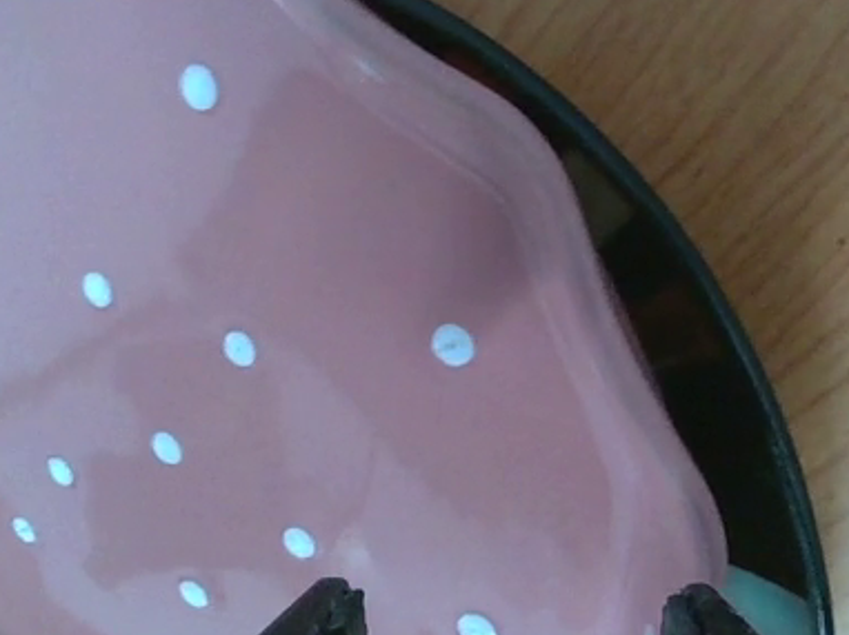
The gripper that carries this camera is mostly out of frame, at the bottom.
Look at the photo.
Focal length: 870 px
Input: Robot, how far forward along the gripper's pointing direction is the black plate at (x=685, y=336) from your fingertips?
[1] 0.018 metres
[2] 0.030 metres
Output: 2
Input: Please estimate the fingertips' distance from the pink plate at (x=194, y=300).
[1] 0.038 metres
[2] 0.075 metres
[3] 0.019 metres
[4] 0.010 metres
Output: 2
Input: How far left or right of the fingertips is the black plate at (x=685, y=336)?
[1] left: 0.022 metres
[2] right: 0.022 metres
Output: 2
